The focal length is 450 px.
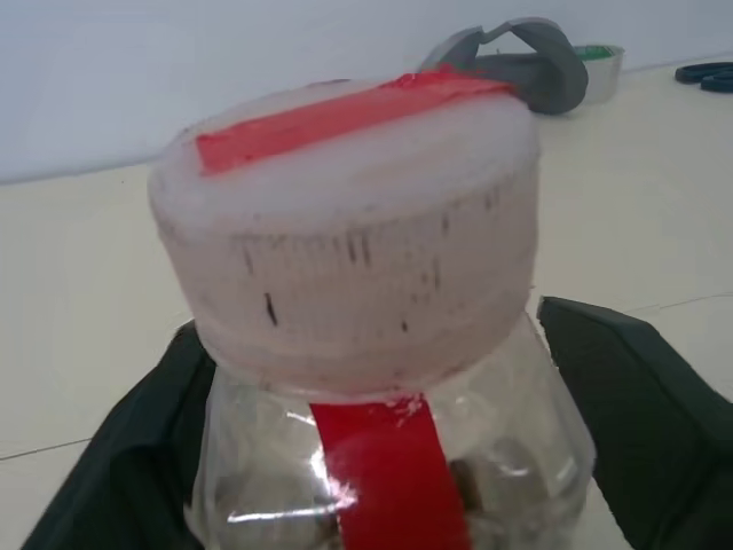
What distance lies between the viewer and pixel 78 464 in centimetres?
6.0

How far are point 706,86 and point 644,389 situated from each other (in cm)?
59.5

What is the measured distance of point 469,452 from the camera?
0.219 feet

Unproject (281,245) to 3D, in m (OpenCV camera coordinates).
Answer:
(-0.013, -0.005, 0.070)

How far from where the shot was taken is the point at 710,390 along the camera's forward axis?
0.212 ft

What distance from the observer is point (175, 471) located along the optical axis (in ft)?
0.21

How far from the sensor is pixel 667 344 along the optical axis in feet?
0.24

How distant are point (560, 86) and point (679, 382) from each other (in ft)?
1.45

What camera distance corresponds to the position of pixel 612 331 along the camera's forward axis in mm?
74

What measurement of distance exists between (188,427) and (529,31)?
0.45m

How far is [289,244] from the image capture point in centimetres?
7.0

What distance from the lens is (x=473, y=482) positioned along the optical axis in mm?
65

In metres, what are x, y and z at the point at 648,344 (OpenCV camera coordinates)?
(0.046, 0.010, 0.072)

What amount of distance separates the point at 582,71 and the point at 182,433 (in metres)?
0.47

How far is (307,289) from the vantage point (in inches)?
2.74

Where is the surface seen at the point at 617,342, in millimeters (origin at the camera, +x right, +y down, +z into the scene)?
(41, 10, 72)
